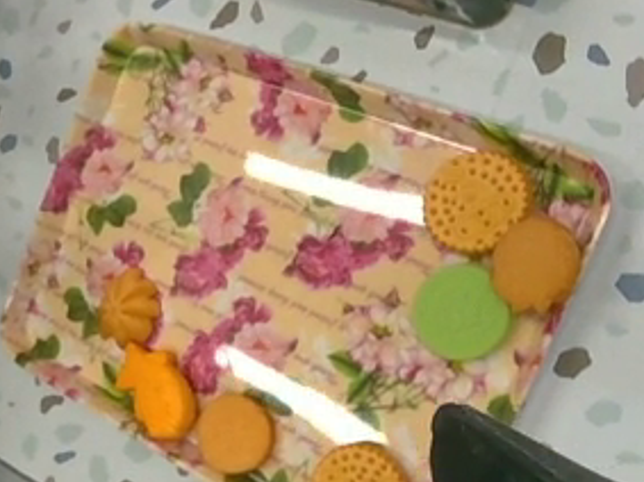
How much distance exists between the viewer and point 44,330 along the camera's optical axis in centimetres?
52.3

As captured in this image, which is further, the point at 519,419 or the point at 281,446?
the point at 281,446

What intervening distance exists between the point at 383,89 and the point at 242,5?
110 millimetres

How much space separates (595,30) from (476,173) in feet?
0.264

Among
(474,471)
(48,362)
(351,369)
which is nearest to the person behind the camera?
(474,471)

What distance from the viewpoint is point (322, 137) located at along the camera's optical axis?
0.468 metres

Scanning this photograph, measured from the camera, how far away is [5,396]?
0.532 m

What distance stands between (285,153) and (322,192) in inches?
1.20

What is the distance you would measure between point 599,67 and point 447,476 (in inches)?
12.50

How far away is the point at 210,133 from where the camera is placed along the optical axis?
49.5cm

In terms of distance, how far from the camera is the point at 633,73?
0.417 m

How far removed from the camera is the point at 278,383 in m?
0.453

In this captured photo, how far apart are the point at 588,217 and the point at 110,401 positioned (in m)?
0.265

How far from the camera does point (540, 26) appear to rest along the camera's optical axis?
43.7 cm

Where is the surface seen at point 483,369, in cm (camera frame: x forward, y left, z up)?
(41.6, -7.1, -5.8)

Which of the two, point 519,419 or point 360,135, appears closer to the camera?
point 519,419

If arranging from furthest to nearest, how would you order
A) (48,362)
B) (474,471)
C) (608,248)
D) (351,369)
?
(48,362)
(351,369)
(608,248)
(474,471)

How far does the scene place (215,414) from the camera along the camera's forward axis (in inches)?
17.99

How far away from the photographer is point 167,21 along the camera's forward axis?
1.721 ft

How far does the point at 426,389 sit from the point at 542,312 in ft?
0.219

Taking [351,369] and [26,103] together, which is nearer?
[351,369]

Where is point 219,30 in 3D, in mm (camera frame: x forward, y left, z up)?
(509, 58, 117)

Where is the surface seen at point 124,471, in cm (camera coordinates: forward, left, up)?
(48.8, 11.1, -13.0)
